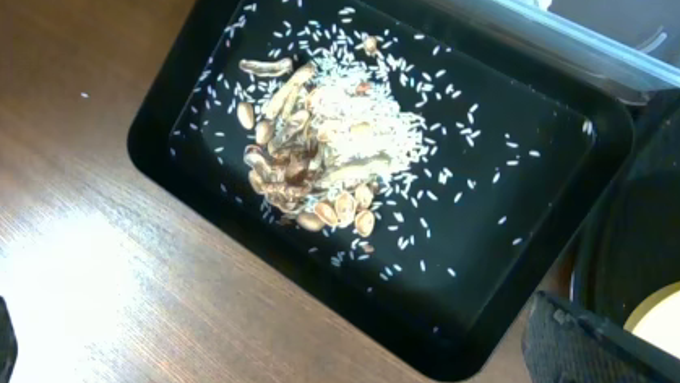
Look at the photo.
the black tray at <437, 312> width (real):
0.201 m.
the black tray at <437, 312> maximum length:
0.282 m.
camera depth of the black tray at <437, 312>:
0.339 m.
